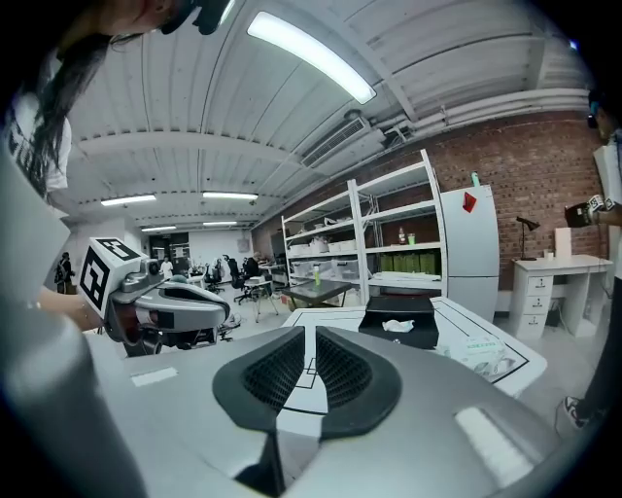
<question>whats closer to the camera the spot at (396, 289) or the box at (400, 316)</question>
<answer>Should be the box at (400, 316).</answer>
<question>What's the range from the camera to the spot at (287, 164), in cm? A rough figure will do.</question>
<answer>283 centimetres or so.</answer>
